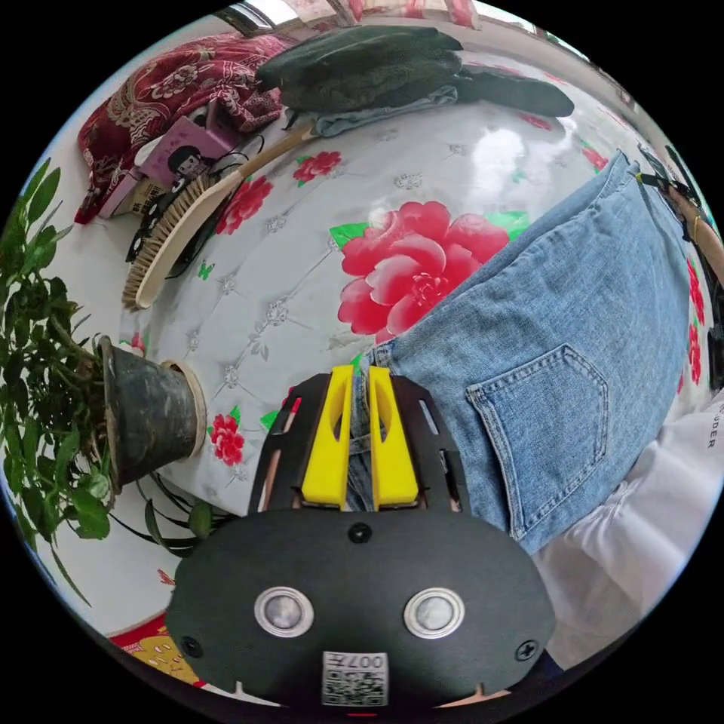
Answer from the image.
How far off is pixel (409,180) from whoever took this picture?
Answer: Roughly 0.236 meters.
How far off is pixel (238,470) from whoever took this picture?
Answer: Roughly 0.298 meters.
Check whether the distance from the camera to pixel (417,226) is below 0.1 meters. (Y/N)
Answer: N.
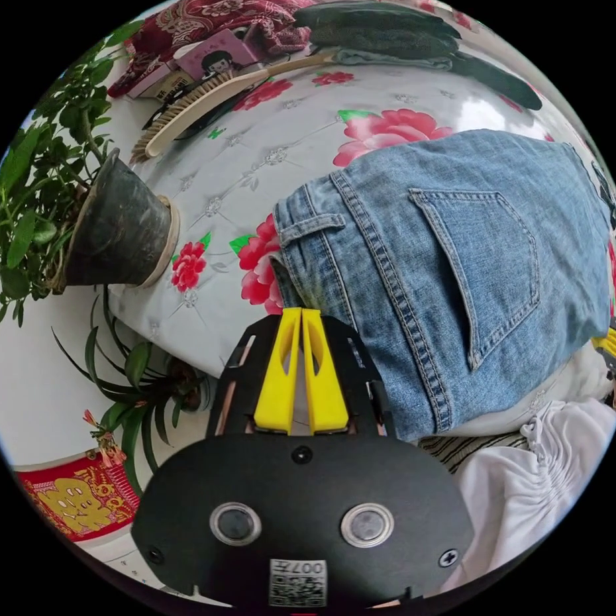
How far off is pixel (158,293) from whoever took this picture?
Answer: Roughly 0.304 meters.
How far off is pixel (208,389) from whoever took this picture?
Answer: Roughly 0.710 meters.
Check whether the distance from the camera to pixel (268,287) is below 0.5 meters. (Y/N)
Answer: Y.
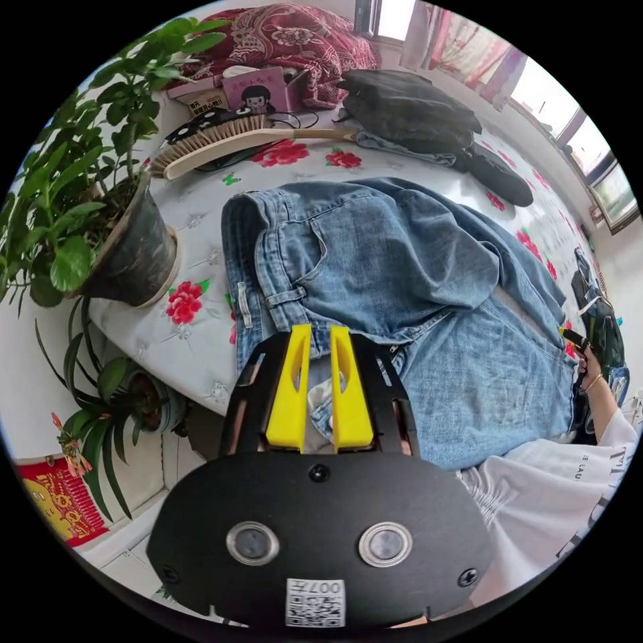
How far off is pixel (343,162) from whoever took this picture?
Answer: Roughly 0.379 meters.
How far off is pixel (205,209) from whoever took this picture?
Answer: Roughly 0.351 meters.
Check whether the distance from the camera to pixel (174,354) is below 0.7 meters. (Y/N)
Answer: Y.
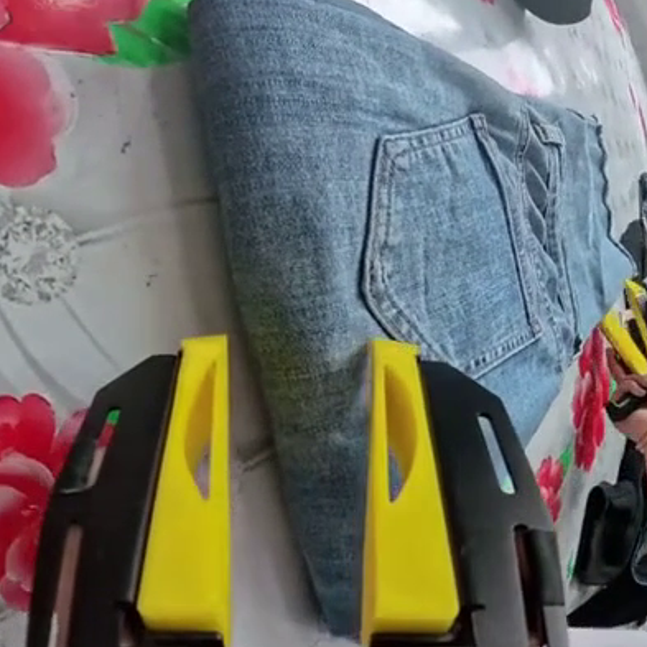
How far off is pixel (12,418) from whoever took this picture?
Answer: Roughly 0.140 meters.
How far off is pixel (12,624) from whoever took this picture?
Answer: Roughly 0.129 meters.
Check whether the distance from the camera to pixel (45,2) is below 0.094 meters. (Y/N)
Answer: N.
